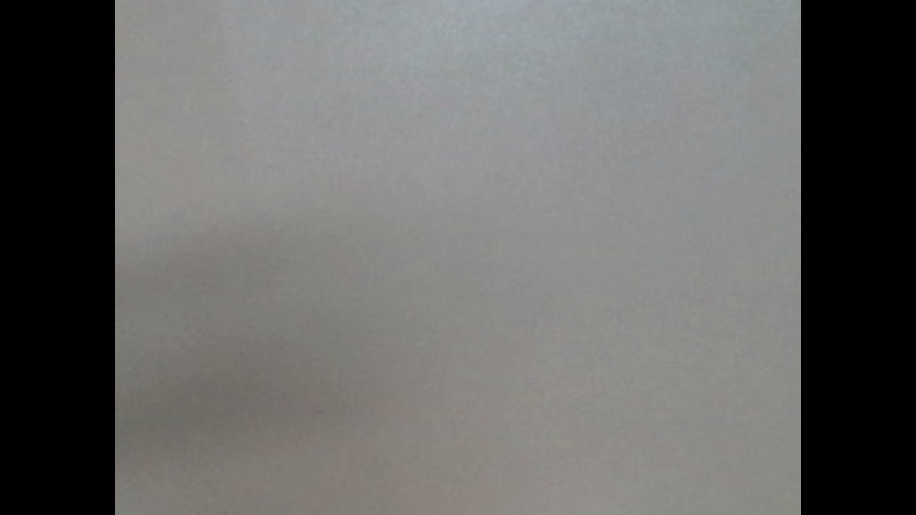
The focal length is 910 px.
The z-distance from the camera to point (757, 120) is 59.6 cm.
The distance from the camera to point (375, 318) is 59.6 cm.
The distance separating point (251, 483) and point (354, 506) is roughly 7.3 cm.
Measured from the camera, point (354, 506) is 61.9 cm away.
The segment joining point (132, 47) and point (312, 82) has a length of 11.5 cm.
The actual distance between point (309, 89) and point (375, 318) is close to 15.4 cm.
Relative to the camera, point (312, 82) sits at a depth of 56.4 cm.
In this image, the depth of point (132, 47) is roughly 54.9 cm.
